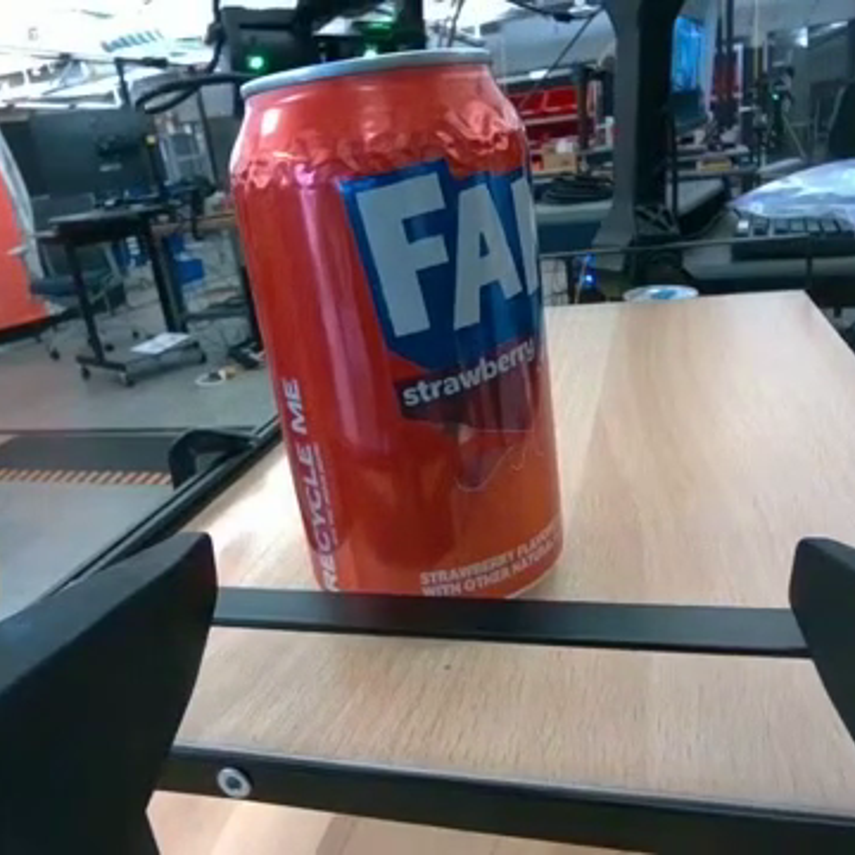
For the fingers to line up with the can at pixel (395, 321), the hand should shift 1.9 centimeters to the left.
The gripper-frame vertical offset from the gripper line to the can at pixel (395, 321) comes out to 2.4 centimeters up.
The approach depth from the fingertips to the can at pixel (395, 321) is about 5.6 centimeters.
